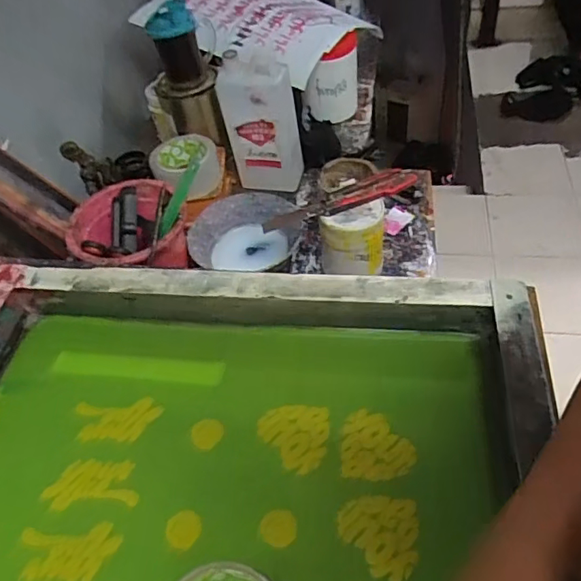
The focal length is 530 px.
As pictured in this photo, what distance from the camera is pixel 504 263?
179.9cm

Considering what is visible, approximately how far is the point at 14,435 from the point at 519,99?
86.41 inches

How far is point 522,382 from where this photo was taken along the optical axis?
1.324 ft

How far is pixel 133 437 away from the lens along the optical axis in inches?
17.76

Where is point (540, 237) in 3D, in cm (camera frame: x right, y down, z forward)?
(85.2, -18.2, 182.1)

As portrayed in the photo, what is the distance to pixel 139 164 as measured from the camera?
33.98 inches

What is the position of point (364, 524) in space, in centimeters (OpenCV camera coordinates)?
(5.4, 17.1, 39.0)

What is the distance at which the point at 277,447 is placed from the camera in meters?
0.43

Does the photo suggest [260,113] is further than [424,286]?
Yes

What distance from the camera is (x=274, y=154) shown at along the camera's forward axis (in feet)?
2.69

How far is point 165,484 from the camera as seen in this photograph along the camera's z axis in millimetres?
423

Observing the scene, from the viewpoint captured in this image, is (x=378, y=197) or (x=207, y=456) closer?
(x=207, y=456)

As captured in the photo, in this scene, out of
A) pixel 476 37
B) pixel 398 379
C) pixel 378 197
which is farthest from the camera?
pixel 476 37

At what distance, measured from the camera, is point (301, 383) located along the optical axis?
46.9cm

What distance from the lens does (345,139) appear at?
949 mm

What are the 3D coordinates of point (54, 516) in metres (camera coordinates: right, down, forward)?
(-0.183, 0.175, 0.415)

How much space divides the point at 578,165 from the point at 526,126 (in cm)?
26.2

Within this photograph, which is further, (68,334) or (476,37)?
(476,37)

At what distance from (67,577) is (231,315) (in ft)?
0.80

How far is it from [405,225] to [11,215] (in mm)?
540

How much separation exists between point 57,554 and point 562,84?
234.6 cm

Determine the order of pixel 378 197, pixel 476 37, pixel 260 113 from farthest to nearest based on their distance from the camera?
pixel 476 37 → pixel 260 113 → pixel 378 197

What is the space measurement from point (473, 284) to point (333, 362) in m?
0.14
